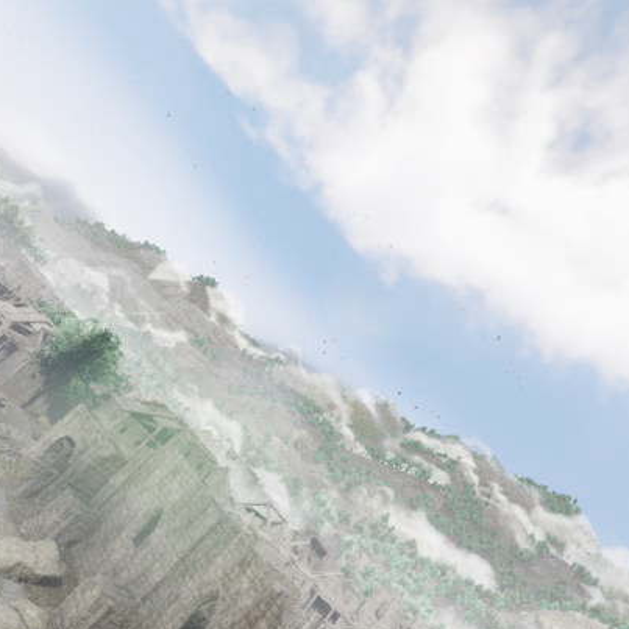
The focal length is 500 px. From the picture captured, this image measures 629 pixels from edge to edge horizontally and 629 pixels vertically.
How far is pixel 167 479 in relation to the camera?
34.0 meters

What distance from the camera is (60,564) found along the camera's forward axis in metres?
29.1

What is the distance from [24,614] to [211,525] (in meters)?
10.4

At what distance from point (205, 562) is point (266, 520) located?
4708 centimetres

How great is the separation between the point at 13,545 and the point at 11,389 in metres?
39.7

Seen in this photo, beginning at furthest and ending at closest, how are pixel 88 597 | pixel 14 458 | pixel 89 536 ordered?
pixel 14 458
pixel 89 536
pixel 88 597

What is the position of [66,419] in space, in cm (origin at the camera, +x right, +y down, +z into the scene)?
(-2167, 936, 4297)

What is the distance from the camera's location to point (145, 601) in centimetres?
2749

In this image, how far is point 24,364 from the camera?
62233 millimetres

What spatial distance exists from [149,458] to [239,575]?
13448 millimetres

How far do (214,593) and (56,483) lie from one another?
1899 centimetres

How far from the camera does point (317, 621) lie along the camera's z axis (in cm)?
7023

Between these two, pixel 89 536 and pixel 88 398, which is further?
pixel 88 398

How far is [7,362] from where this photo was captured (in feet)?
214

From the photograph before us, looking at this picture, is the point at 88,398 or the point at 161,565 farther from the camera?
the point at 88,398

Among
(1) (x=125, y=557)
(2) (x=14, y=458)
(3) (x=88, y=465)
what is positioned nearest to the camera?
(1) (x=125, y=557)

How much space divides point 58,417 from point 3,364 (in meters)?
9.74

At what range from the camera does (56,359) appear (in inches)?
2194

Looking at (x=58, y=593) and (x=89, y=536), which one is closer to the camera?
(x=58, y=593)

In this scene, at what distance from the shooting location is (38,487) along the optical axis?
1508 inches

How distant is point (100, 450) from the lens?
39.1m

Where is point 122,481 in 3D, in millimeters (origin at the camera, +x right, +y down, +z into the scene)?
(-13995, 12334, 35513)

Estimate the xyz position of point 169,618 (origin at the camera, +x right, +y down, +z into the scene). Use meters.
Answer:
(-7.93, 16.68, 26.03)
